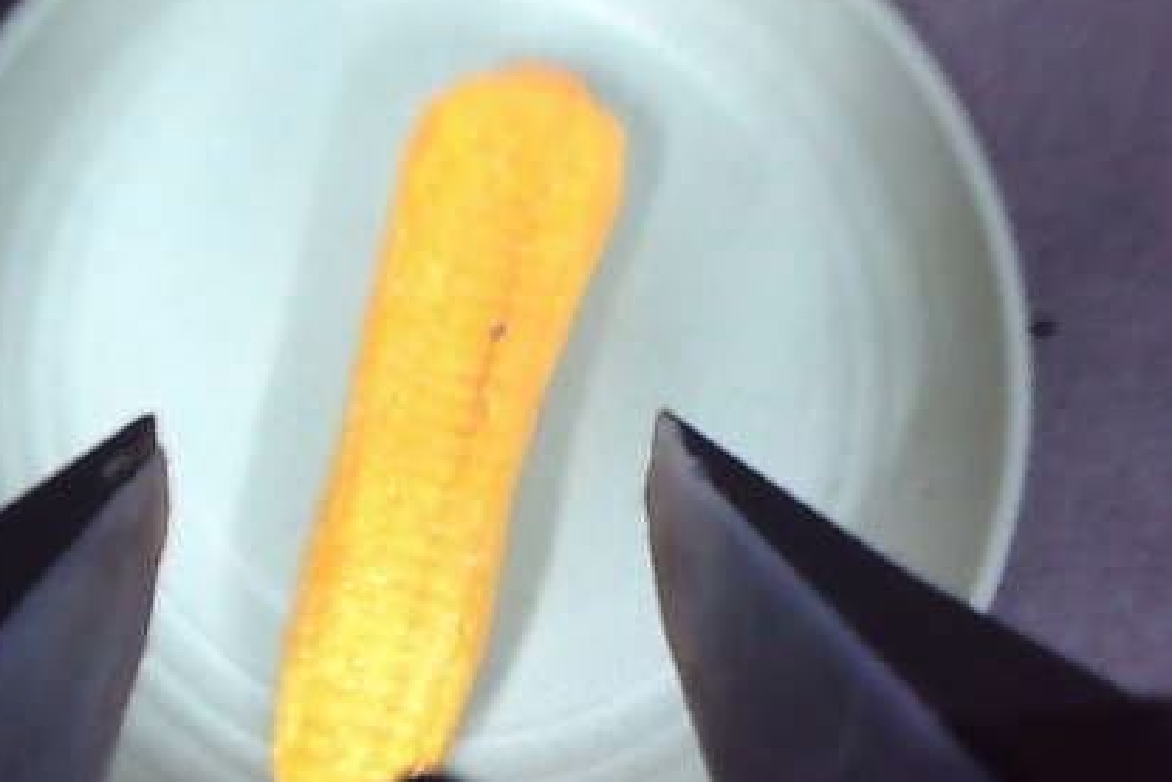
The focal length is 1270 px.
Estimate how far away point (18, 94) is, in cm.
24.2
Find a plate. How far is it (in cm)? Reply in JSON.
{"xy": [145, 218], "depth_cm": 25.4}
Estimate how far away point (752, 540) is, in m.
0.10
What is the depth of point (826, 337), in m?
0.24
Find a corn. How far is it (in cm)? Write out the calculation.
Pixel: (515, 156)
Edge pixels: (345, 429), (516, 480)
Apparent span = sqrt((516 - 345)^2 + (480 - 429)^2) = 178 px
True span: about 2.9 cm
Depth = focal length * true span / apparent span = 1270 * 2.9 / 178 = 20.7 cm
